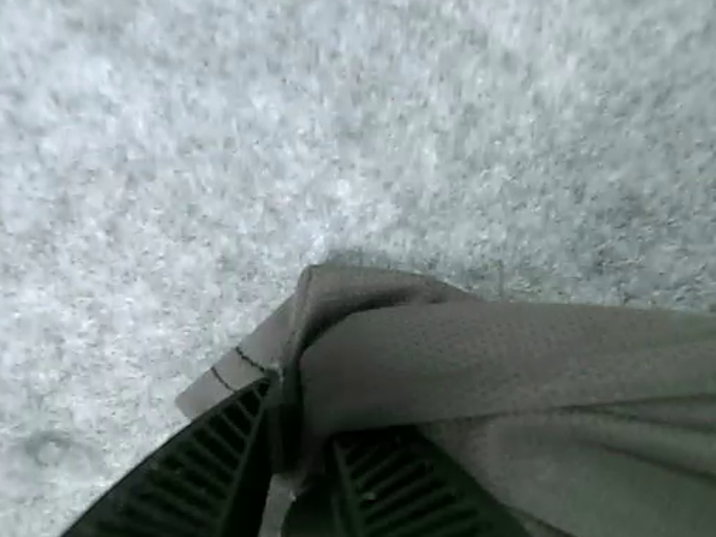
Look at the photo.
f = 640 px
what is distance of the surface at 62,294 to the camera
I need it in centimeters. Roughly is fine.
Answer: 13 cm
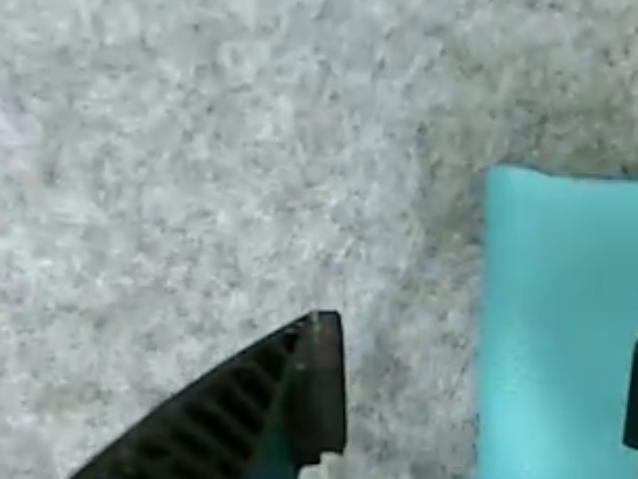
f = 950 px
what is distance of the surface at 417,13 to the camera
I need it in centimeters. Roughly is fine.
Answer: 14 cm
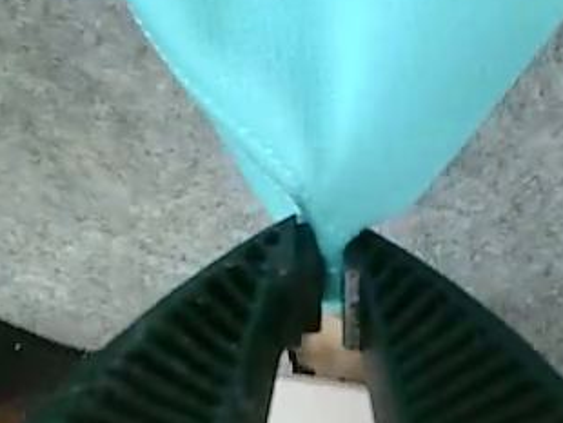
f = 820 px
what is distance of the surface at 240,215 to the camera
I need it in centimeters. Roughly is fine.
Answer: 23 cm
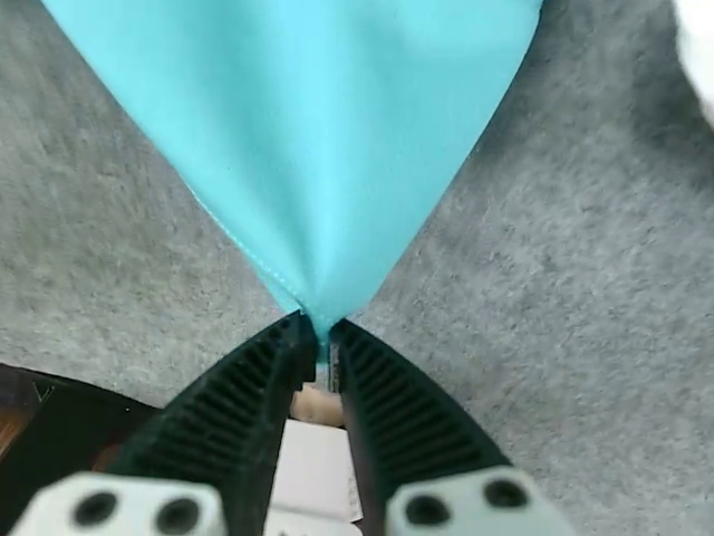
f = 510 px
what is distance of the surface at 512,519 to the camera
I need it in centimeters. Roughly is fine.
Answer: 7 cm
